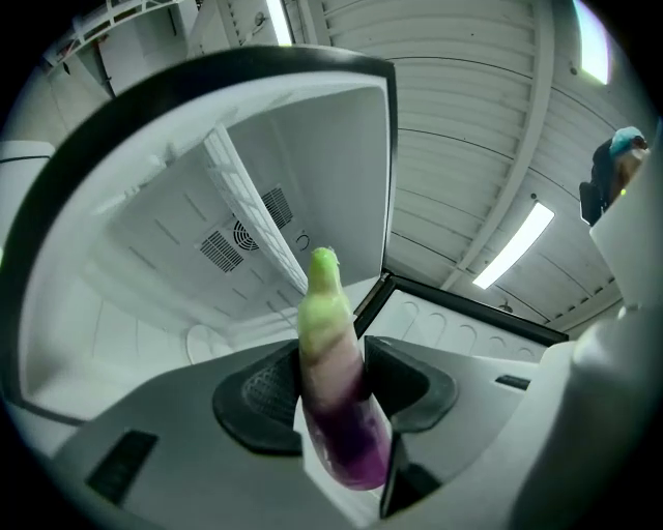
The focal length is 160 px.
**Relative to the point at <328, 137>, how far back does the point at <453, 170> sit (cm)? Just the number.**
101.6

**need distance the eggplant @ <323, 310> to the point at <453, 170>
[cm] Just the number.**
190.0

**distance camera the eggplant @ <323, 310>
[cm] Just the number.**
8.0

